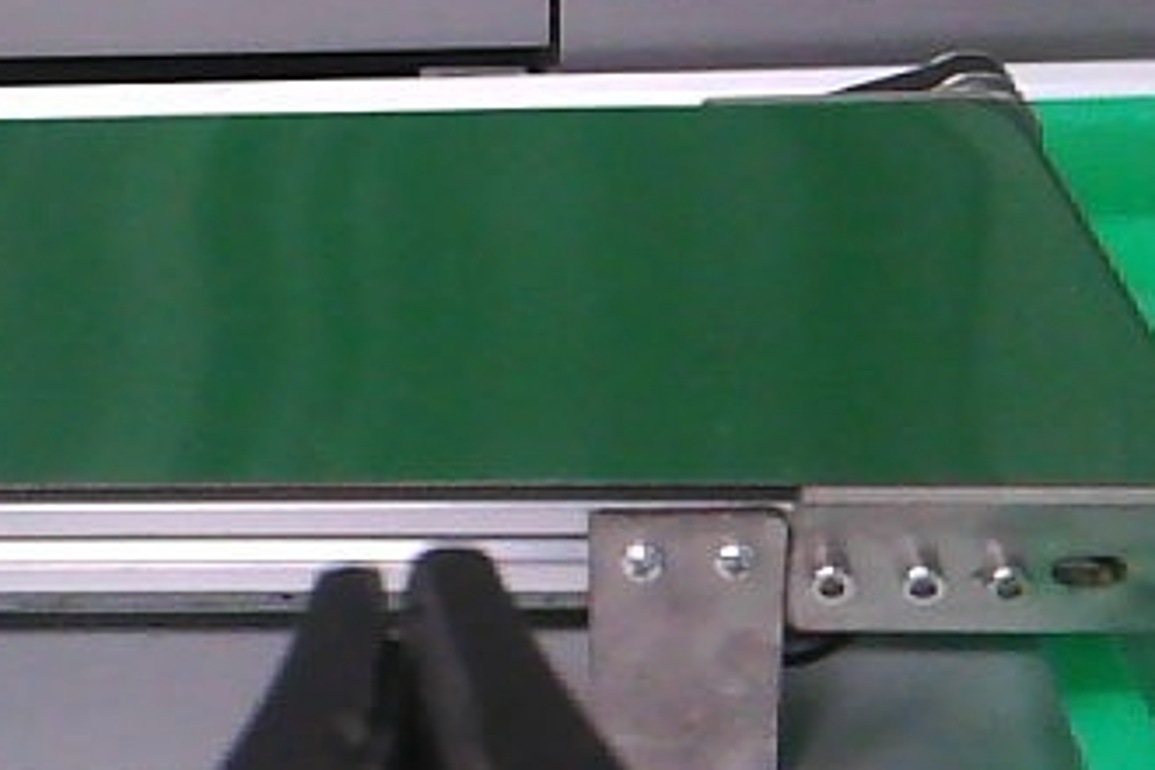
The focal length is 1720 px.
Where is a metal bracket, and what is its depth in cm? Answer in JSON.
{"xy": [684, 582], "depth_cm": 29.7}
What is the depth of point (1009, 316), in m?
0.33
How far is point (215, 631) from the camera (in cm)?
37.0
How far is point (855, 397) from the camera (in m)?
0.31
